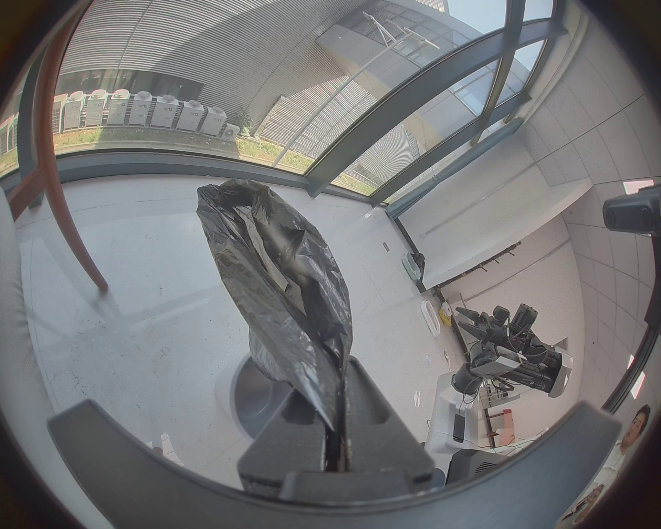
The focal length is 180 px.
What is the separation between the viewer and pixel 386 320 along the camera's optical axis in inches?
48.20

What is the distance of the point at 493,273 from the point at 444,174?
6.541 ft

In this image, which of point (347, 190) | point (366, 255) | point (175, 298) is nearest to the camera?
point (175, 298)

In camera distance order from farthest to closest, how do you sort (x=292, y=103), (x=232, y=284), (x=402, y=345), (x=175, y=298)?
(x=402, y=345)
(x=292, y=103)
(x=175, y=298)
(x=232, y=284)

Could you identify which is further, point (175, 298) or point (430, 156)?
point (430, 156)

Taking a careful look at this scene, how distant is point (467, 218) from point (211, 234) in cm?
362.3

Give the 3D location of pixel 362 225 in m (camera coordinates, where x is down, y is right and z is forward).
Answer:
(-0.403, 0.337, 1.805)

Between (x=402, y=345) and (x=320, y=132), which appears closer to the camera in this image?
(x=320, y=132)

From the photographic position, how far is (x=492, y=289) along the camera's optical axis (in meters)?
2.604

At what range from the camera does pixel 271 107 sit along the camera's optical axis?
61.3 centimetres

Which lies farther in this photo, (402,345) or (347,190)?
(347,190)

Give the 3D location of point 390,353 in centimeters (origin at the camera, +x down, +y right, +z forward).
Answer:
(58.4, 39.5, 106.5)

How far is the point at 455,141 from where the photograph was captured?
1.744m

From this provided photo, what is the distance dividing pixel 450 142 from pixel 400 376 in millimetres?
2692

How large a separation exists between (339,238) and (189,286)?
1007 mm

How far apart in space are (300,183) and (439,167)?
8.576 feet

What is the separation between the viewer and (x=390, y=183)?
230.3cm

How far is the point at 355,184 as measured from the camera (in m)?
1.858

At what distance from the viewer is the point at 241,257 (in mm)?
75

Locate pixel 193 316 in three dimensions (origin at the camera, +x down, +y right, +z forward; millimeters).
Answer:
(149, -390, 426)

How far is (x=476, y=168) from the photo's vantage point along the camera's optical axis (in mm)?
2306

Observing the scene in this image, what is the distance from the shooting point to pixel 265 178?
2.999 feet

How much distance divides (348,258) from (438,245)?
2619mm
